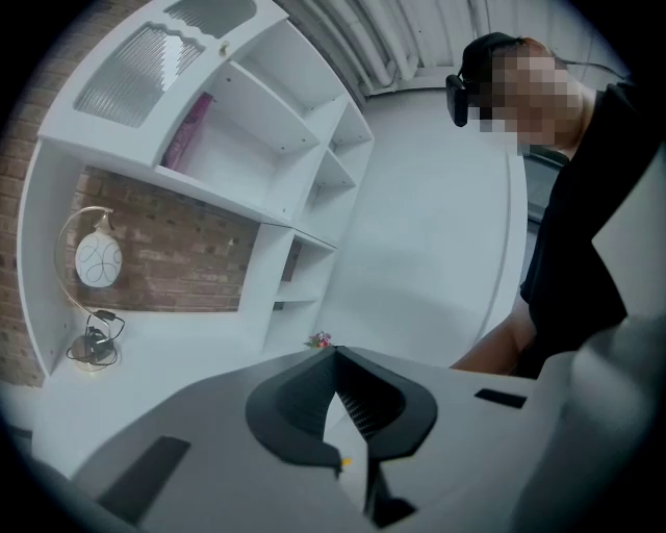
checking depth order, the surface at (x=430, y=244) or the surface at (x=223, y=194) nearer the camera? the surface at (x=223, y=194)
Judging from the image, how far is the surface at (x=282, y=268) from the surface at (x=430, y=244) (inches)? 26.8 in
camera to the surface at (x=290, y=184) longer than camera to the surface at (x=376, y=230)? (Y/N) N
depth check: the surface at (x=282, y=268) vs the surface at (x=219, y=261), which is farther the surface at (x=219, y=261)
